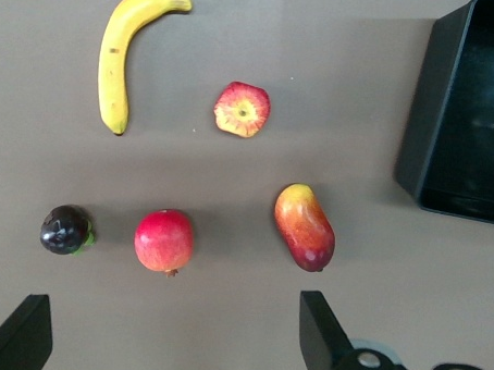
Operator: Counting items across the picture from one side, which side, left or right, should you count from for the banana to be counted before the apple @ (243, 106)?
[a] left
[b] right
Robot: a
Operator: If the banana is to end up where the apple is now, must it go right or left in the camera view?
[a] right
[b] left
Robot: a
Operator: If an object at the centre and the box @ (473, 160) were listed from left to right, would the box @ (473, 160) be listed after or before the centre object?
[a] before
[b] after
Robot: b
